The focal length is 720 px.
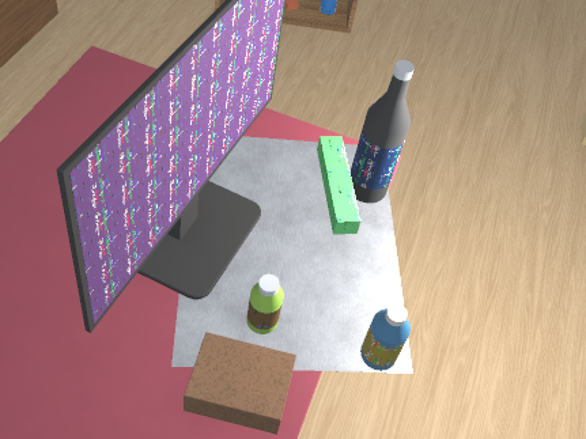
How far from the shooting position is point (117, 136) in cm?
80.3

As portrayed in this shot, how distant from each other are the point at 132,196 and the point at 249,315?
0.300 metres

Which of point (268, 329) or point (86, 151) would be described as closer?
point (86, 151)

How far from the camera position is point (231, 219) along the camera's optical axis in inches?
49.14

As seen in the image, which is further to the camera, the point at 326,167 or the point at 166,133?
the point at 326,167

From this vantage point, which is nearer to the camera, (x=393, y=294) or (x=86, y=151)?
(x=86, y=151)

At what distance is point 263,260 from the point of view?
1.218m

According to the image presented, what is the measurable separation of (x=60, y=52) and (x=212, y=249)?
5.030 feet

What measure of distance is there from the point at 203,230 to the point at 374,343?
352mm

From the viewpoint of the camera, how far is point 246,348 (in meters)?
1.062

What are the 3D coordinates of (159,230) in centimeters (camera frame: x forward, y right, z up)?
(106.5, -19.4, -1.5)

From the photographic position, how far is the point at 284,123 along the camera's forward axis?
141.8 centimetres

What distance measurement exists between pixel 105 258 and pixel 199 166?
0.779 ft

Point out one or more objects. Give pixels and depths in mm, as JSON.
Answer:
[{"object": "bottle", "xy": [265, 305], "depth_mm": 1073}, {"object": "box", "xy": [337, 185], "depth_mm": 1287}]

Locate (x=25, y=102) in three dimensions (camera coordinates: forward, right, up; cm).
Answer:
(228.7, -84.6, 37.0)

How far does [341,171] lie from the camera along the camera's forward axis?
130.7cm

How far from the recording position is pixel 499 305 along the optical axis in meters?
2.049

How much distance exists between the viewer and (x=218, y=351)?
1054 millimetres
